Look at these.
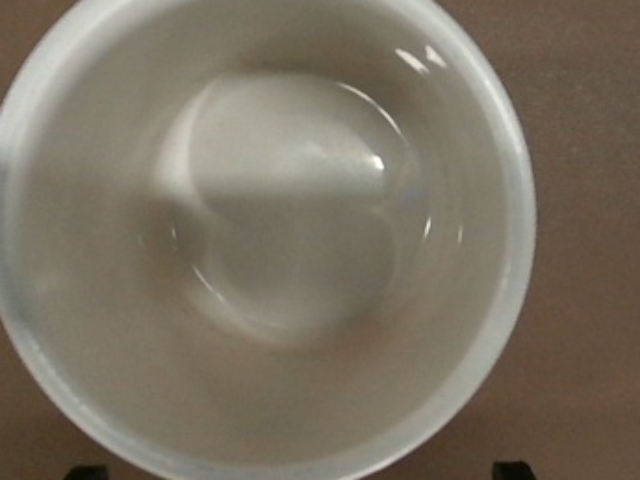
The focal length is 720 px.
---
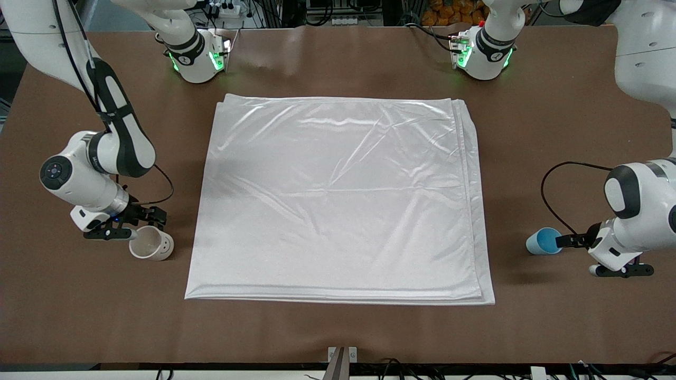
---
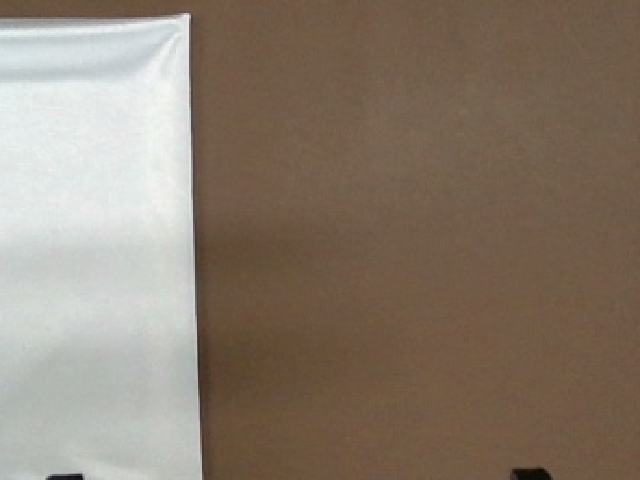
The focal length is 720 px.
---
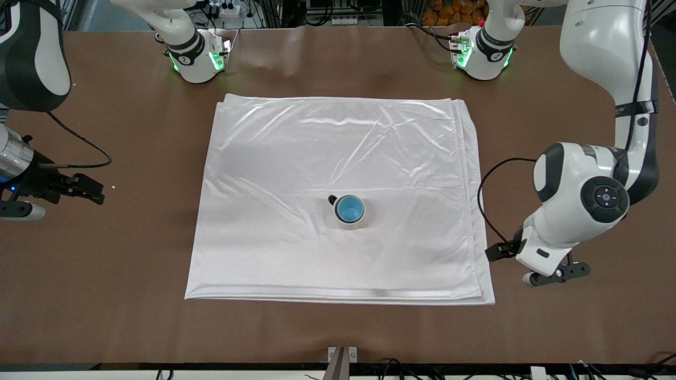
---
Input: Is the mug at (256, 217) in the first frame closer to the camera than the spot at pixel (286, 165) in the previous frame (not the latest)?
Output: Yes.
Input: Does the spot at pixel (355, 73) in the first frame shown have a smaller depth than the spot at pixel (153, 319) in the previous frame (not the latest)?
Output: Yes.
